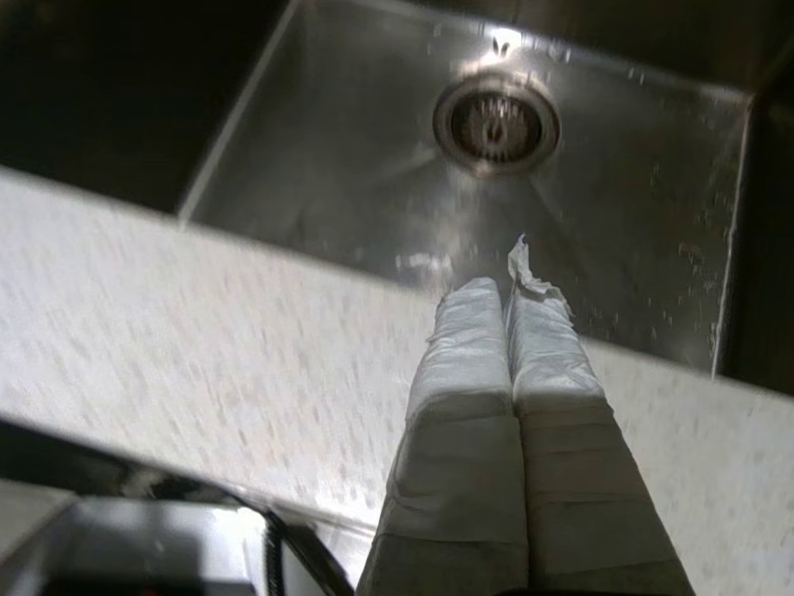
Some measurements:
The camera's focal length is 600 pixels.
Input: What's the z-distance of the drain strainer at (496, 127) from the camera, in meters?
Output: 0.569 m
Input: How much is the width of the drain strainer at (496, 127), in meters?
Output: 0.118 m
